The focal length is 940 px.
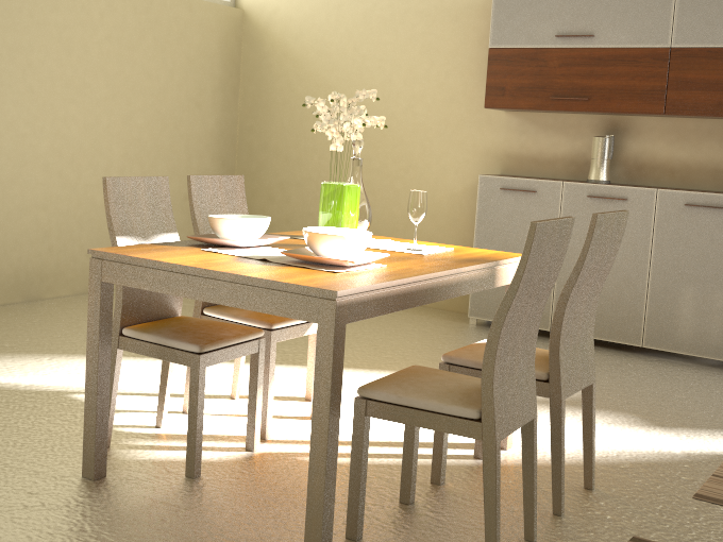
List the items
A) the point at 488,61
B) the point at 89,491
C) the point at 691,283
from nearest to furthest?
the point at 89,491 → the point at 691,283 → the point at 488,61

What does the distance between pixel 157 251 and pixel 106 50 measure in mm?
3746

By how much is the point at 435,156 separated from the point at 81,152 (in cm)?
251

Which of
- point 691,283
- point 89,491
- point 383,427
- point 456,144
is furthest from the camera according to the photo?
point 456,144

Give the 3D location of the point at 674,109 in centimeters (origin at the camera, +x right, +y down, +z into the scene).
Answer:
(184, -95, 563)

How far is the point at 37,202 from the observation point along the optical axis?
611 cm

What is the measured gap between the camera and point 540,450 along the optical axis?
3.90 meters

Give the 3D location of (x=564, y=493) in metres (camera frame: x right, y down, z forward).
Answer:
(0.67, 0.74, 3.23)

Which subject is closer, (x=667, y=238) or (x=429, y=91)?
(x=667, y=238)

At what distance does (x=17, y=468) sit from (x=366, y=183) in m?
4.32

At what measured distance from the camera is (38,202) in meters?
6.12

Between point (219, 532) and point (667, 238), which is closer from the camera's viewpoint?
point (219, 532)

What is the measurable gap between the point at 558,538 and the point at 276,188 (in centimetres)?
499

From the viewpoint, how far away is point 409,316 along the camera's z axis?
21.7ft

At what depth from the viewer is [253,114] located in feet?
25.2

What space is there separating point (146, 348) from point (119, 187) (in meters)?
0.61

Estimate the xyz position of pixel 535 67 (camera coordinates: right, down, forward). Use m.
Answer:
(1.11, -1.30, 6.04)

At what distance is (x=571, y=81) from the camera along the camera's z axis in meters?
5.93

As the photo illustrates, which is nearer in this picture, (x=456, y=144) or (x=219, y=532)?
(x=219, y=532)

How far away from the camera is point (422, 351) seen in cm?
554

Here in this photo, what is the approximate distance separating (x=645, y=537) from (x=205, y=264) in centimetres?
165

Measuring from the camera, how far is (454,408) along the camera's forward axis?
2718mm

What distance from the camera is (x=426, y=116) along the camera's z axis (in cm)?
685
